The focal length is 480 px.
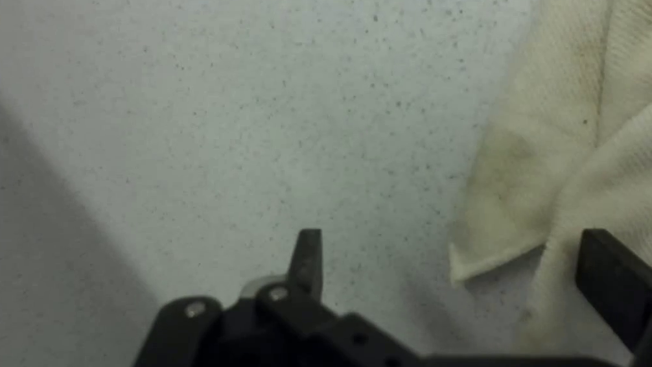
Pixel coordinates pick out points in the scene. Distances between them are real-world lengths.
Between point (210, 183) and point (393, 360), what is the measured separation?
9.32 inches

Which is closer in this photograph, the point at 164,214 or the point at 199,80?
the point at 199,80

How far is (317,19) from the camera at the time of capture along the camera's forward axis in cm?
23.1

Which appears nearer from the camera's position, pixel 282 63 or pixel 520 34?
pixel 520 34

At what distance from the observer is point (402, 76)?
217 mm

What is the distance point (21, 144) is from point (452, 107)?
0.365 m

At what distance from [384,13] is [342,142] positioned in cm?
6.6

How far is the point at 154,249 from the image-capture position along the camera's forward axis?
0.356m

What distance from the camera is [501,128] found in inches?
7.61

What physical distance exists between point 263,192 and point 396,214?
85mm

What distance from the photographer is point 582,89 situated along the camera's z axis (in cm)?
17.4

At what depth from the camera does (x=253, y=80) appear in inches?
10.33

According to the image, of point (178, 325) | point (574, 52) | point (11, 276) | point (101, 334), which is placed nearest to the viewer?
point (178, 325)

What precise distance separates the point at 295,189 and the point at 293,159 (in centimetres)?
1.8

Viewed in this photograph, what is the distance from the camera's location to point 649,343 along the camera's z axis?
0.086 m

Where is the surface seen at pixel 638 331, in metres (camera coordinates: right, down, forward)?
(0.084, 0.039, 0.122)

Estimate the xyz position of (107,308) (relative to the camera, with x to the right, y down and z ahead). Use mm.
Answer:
(-183, 106, 414)

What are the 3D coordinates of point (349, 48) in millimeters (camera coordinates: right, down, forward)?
(11, -65, 227)

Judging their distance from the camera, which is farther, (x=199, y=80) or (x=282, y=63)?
(x=199, y=80)

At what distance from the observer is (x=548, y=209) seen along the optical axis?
0.190 metres

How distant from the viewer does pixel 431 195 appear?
8.92 inches

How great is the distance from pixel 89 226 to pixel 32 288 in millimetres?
139

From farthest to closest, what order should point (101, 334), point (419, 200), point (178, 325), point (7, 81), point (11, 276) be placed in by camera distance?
1. point (11, 276)
2. point (101, 334)
3. point (7, 81)
4. point (419, 200)
5. point (178, 325)
